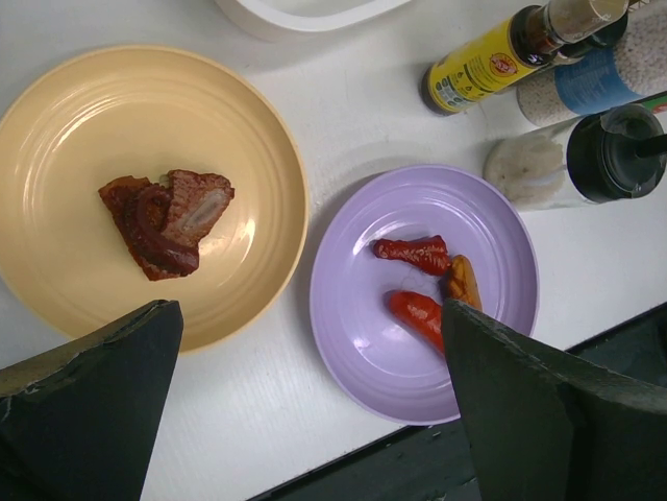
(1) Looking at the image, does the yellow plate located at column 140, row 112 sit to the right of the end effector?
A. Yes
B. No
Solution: B
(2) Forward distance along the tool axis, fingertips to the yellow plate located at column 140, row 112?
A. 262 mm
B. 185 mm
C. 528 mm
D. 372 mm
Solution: B
